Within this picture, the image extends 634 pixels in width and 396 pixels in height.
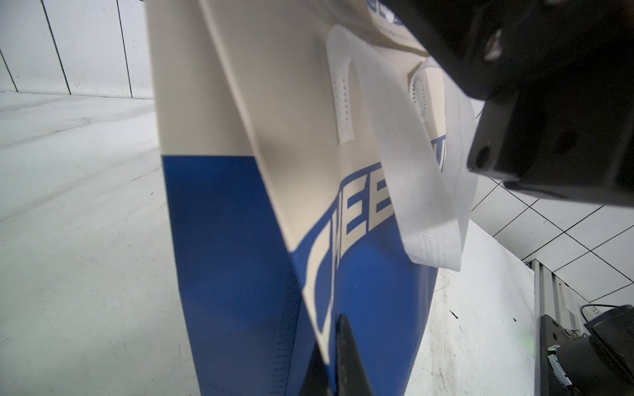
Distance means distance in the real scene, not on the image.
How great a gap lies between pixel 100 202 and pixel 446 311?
448 millimetres

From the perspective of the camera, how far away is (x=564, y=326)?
0.409 m

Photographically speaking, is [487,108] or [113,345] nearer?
[487,108]

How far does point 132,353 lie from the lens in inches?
6.66

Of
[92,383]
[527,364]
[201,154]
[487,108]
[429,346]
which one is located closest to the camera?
[201,154]

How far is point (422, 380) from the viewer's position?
9.45 inches

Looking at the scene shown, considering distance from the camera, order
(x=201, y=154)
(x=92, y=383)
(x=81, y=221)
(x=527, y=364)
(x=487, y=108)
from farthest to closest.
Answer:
(x=527, y=364)
(x=81, y=221)
(x=92, y=383)
(x=487, y=108)
(x=201, y=154)

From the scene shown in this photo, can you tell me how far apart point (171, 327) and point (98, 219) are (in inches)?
5.27

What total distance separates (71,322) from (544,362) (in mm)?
547

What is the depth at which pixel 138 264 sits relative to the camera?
21.1cm

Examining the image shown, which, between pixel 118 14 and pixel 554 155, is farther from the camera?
pixel 118 14

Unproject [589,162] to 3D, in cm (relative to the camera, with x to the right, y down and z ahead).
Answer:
(6.6, -0.9, 5.6)

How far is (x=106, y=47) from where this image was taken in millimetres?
354

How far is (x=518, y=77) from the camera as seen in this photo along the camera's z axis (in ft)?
0.219

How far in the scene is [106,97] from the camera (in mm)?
351

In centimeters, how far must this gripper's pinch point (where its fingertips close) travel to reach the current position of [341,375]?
3.3

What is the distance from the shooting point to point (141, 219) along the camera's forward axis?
24.1 cm

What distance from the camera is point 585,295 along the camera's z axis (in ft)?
1.650

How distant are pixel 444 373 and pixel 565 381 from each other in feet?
0.676

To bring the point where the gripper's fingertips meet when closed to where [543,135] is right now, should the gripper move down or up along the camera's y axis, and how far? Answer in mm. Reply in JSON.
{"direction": "up", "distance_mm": 69}

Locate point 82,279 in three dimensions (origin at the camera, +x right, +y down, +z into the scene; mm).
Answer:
(-208, 63, 187)

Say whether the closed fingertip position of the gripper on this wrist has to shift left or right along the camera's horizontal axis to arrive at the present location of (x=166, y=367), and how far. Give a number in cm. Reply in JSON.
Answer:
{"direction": "left", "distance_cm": 12.5}

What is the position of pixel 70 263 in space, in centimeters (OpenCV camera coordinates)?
(-22.3, 5.2, 19.1)

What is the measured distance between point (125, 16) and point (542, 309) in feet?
2.816

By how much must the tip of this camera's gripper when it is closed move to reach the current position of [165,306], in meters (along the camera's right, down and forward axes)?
(-0.145, 0.039, 0.102)

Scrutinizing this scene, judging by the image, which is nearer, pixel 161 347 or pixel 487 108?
pixel 487 108

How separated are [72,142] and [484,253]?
699 millimetres
